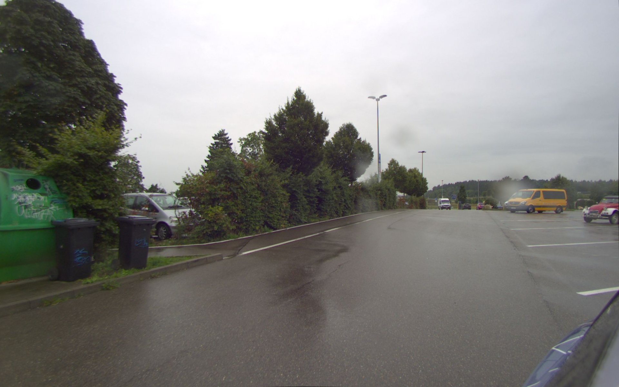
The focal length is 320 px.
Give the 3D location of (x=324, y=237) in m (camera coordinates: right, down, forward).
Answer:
(0.62, 1.51, 10.53)

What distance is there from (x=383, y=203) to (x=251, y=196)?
18947 mm

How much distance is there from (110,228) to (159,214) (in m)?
4.74

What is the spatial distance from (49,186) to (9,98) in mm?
5302

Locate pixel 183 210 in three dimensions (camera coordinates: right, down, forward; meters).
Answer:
(-4.29, 0.69, 11.32)

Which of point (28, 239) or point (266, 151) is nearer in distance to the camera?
point (28, 239)

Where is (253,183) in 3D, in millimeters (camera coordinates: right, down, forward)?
(-1879, -198, 11568)

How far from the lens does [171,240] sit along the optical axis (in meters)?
9.46

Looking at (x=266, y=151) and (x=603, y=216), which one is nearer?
(x=266, y=151)

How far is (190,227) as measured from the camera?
1053cm

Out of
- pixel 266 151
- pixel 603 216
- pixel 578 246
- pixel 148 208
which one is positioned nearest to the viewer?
pixel 578 246

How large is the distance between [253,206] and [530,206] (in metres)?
28.7

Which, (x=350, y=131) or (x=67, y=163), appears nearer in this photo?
(x=67, y=163)

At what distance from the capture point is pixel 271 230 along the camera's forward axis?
12150mm

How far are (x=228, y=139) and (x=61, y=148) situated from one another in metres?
54.1

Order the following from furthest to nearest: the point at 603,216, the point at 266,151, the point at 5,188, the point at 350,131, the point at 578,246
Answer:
1. the point at 350,131
2. the point at 603,216
3. the point at 266,151
4. the point at 578,246
5. the point at 5,188

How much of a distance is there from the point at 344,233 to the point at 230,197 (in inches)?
164

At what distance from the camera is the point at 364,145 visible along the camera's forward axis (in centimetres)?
2229

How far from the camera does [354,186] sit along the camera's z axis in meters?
22.4

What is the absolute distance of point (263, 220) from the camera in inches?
483

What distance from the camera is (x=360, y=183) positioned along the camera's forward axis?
24.9 meters

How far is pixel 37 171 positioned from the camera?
5212 millimetres

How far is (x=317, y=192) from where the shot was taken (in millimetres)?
16525
